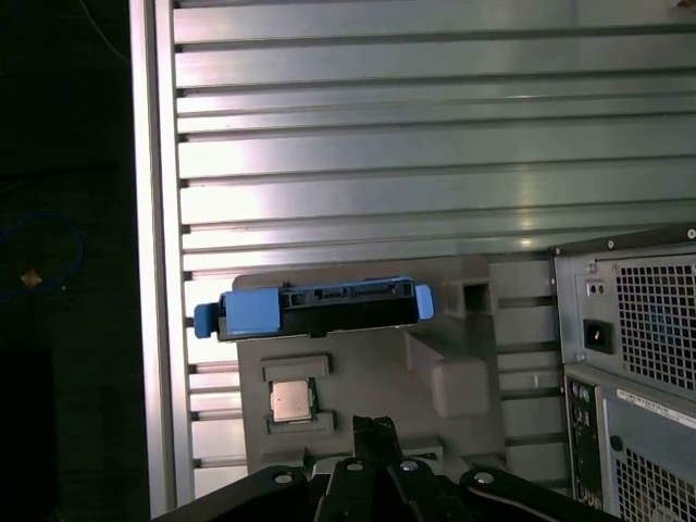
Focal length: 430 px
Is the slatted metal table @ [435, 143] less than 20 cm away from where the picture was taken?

No.

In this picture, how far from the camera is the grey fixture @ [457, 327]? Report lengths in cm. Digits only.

36.5

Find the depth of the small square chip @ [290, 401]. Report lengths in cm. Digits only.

34.7

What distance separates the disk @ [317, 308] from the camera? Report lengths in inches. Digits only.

8.4

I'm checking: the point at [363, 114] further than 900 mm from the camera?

No.

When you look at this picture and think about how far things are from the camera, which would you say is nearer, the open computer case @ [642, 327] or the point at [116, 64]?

open computer case @ [642, 327]

